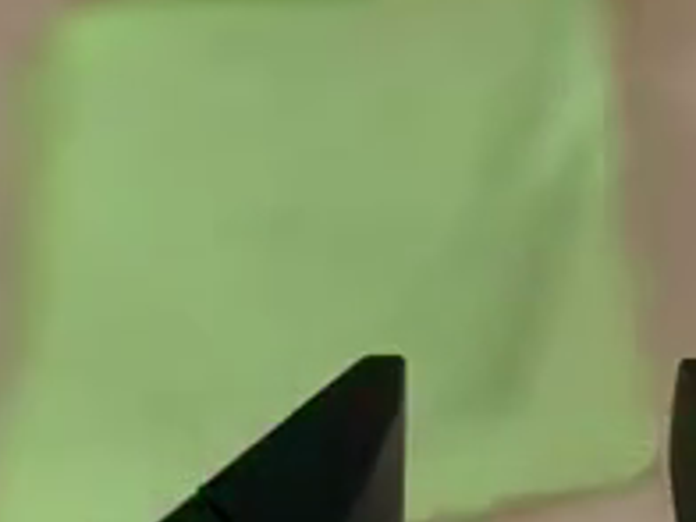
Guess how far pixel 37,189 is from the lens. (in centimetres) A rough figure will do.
31 centimetres

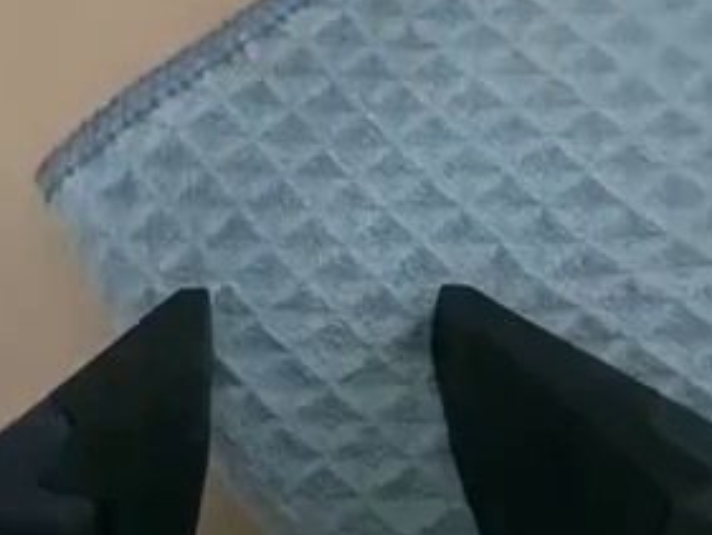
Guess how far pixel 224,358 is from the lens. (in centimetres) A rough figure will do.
11 centimetres

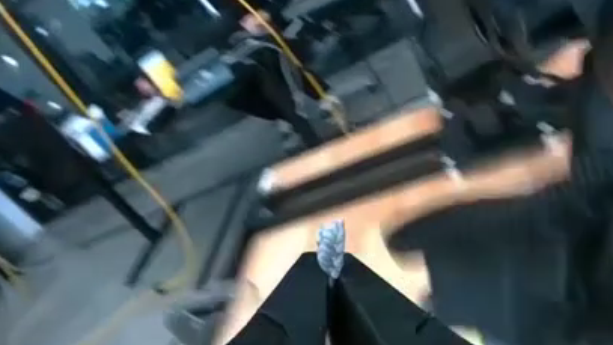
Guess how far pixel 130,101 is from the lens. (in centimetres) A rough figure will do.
267 centimetres

